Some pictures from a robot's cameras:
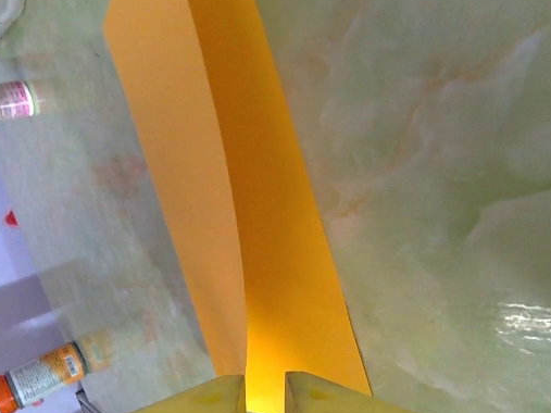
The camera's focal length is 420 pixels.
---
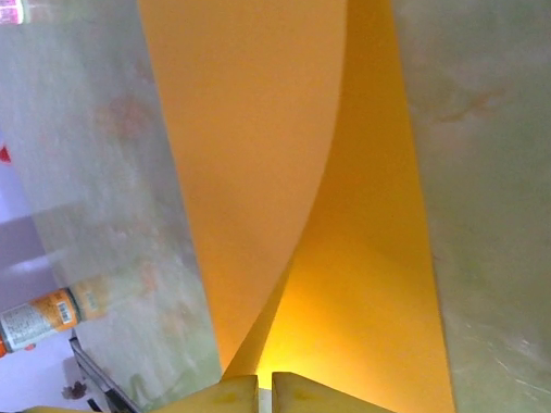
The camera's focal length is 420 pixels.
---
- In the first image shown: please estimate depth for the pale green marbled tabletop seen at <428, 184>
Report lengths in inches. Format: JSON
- {"result_in": 4.2}
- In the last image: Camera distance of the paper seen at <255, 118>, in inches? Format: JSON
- {"result_in": 5.3}
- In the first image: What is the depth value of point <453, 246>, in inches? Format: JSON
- {"result_in": 4.2}
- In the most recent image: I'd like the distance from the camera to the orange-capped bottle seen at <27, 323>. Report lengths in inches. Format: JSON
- {"result_in": 19.2}
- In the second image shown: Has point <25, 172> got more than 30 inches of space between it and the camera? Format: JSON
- {"result": false}
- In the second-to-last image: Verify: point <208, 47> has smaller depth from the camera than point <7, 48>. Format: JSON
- {"result": true}
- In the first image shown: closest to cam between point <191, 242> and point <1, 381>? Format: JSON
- {"result": "point <191, 242>"}
